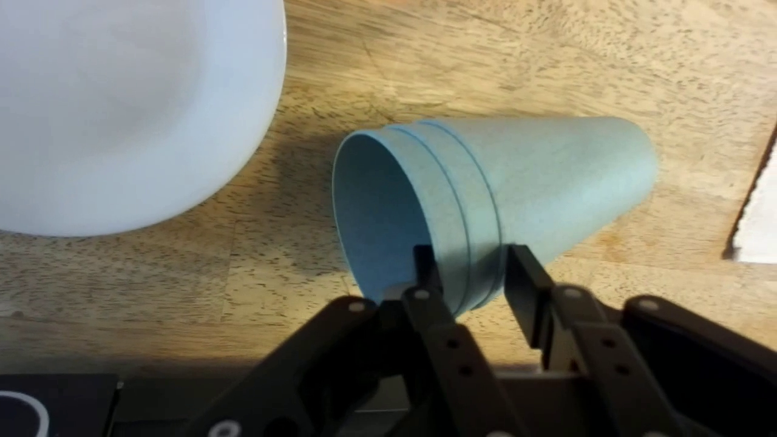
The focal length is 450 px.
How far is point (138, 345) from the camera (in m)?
0.23
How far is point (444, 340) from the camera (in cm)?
9.8
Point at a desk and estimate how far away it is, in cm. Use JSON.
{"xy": [280, 274], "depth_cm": 24.5}
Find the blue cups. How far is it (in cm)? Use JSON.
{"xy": [516, 182], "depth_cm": 17.1}
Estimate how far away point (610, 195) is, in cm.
20.9
